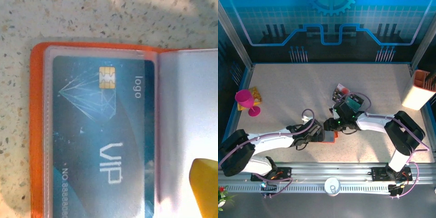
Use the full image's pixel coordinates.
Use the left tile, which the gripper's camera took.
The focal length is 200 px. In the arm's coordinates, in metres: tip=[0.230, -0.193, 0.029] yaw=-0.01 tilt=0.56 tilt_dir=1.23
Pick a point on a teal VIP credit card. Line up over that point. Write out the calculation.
Teal VIP credit card: at (100, 136)
Where the gripper would land: (87, 165)
Offset right in the picture: about 0.007 m
Offset up in the picture: about 0.014 m
Picture right, in the arm's axes = (cos(yaw), sin(yaw)) = (cos(-0.01), sin(-0.01)) = (1.000, -0.010)
Picture up, in the arm's axes = (-sin(yaw), cos(yaw)) = (0.010, 1.000)
Move = offset right * picture right + offset up * picture up = 0.007 * (1.000, -0.010) + 0.014 * (0.010, 1.000) = (0.007, 0.014) m
New position = tip + move = (0.230, -0.193) + (0.007, 0.014) = (0.237, -0.179) m
Distance to move = sqrt(0.007^2 + 0.014^2) = 0.016 m
Lined up before the move (within 0.02 m)? 0.016 < 0.02, so yes
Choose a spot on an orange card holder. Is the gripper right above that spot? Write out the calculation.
Orange card holder: at (36, 126)
Where the gripper would land: (87, 165)
Offset right in the picture: about -0.025 m
Offset up in the picture: about 0.019 m
Picture right, in the arm's axes = (cos(yaw), sin(yaw)) = (cos(-0.01), sin(-0.01)) = (1.000, -0.010)
Picture up, in the arm's axes = (-sin(yaw), cos(yaw)) = (0.010, 1.000)
Move = offset right * picture right + offset up * picture up = -0.025 * (1.000, -0.010) + 0.019 * (0.010, 1.000) = (-0.025, 0.019) m
New position = tip + move = (0.230, -0.193) + (-0.025, 0.019) = (0.205, -0.174) m
Distance to move = sqrt((-0.025)^2 + 0.019^2) = 0.031 m
Lined up (within 0.02 m)? 0.031 >= 0.02, so no
